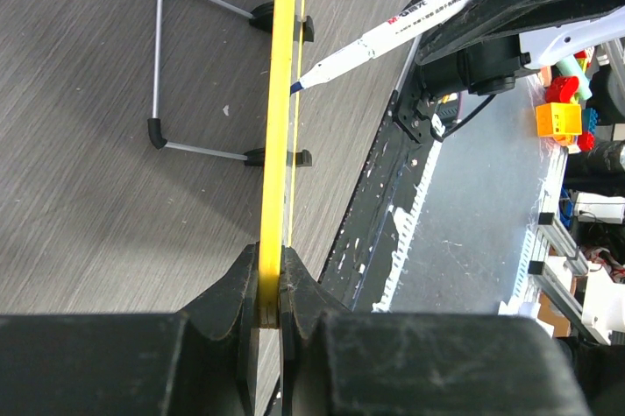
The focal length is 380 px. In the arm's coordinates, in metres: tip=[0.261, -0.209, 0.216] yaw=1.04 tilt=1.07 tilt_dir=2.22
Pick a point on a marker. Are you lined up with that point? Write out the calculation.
Marker: pixel (326, 69)
Spot straight below the gripper: (132, 243)
Gap right in the picture ≈ 0.013 m
Gap up in the picture ≈ 0.069 m
Picture right, in the arm's axes = (cos(yaw), sin(yaw)) = (cos(1.04), sin(1.04)) = (0.506, 0.862)
Picture up, in the arm's axes = (-sin(yaw), cos(yaw)) = (-0.862, 0.506)
Move = gap right × picture right + gap up × picture up = 0.013 × (0.506, 0.862) + 0.069 × (-0.862, 0.506) = (-0.053, 0.046) m
Goal = tip + move = (0.261, -0.209) + (-0.053, 0.046) = (0.208, -0.163) m
Length of the move = √((-0.053)² + 0.046²) = 0.070 m
Lined up (within 0.02 m)? 0.070 ≥ 0.02, so no
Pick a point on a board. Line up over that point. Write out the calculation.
Board: pixel (280, 166)
Spot straight below the gripper: (132, 243)
Gap right in the picture ≈ -0.017 m (measured parallel to the ground, though from here the point appears right of the landing spot)
Gap up in the picture ≈ 0.027 m
Picture right, in the arm's axes = (cos(yaw), sin(yaw)) = (cos(1.04), sin(1.04)) = (0.506, 0.862)
Picture up, in the arm's axes = (-sin(yaw), cos(yaw)) = (-0.862, 0.506)
Move = gap right × picture right + gap up × picture up = -0.017 × (0.506, 0.862) + 0.027 × (-0.862, 0.506) = (-0.032, -0.001) m
Goal = tip + move = (0.261, -0.209) + (-0.032, -0.001) = (0.229, -0.210) m
Length of the move = √((-0.032)² + (-0.001)²) = 0.032 m
Lined up to begin with (within 0.02 m)? 0.032 ≥ 0.02, so no
